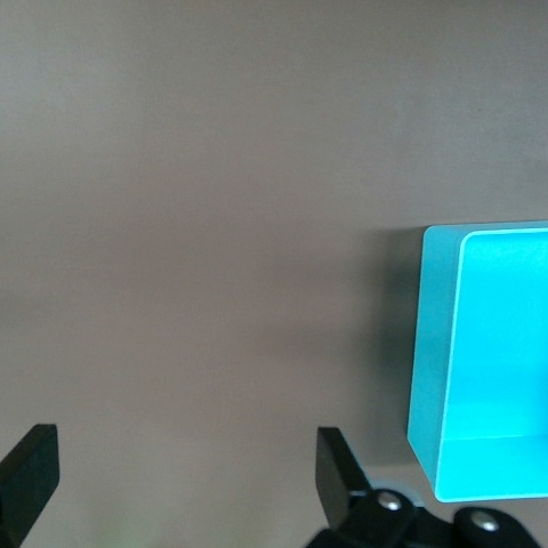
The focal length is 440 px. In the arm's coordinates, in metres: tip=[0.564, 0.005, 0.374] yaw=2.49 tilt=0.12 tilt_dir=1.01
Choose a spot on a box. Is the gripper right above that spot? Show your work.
Box: at (435, 343)
Going straight down, the gripper lands at: (205, 253)
Error right in the image ≈ 0.263 m
Error up in the image ≈ -0.096 m
Image right, in the arm's axes = (cos(yaw), sin(yaw)) = (cos(2.49), sin(2.49)) = (-0.795, 0.606)
Image up, in the arm's axes = (-sin(yaw), cos(yaw)) = (-0.606, -0.795)
Move = error right × image right + error up × image up = 0.263 × (-0.795, 0.606) + (-0.096) × (-0.606, -0.795) = (-0.151, 0.236) m
New position = tip + move = (0.564, 0.005) + (-0.151, 0.236) = (0.413, 0.241) m
Distance to move = √((-0.151)² + 0.236²) = 0.280 m
Lined up (within 0.02 m)? 0.280 ≥ 0.02, so no
